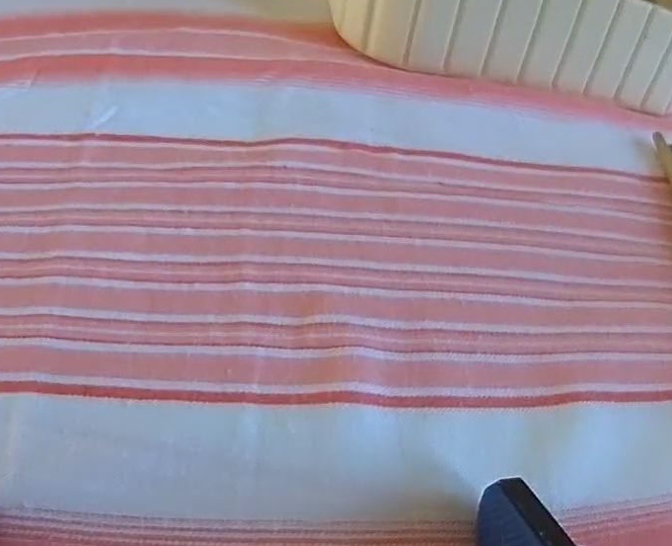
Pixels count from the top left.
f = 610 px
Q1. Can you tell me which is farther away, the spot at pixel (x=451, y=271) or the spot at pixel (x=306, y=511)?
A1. spot at pixel (x=451, y=271)

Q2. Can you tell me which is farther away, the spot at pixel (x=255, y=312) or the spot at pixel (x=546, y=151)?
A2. spot at pixel (x=546, y=151)

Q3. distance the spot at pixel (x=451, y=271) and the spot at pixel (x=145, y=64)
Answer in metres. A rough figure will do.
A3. 0.12

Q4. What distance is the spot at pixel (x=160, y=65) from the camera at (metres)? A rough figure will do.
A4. 0.19

